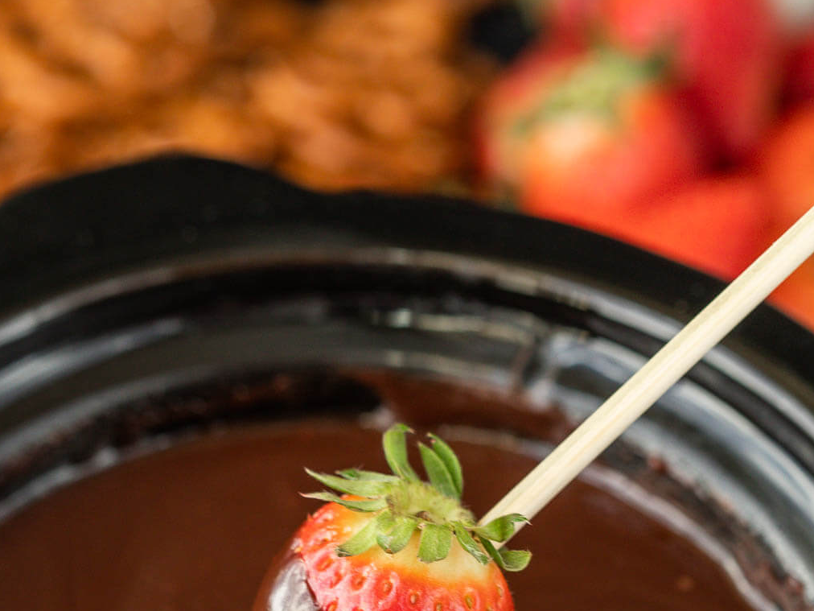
* **the strawberry at (411, 565) distance from viewpoint:** 299mm
* **the green strawberry calyx at (417, 505) distance from viewpoint:** 300mm
* **the point at (694, 461) distance from viewpoint:** 395mm
* **the point at (750, 362) distance from viewpoint:** 380mm
* **the point at (462, 560) distance from viewpoint:** 301mm
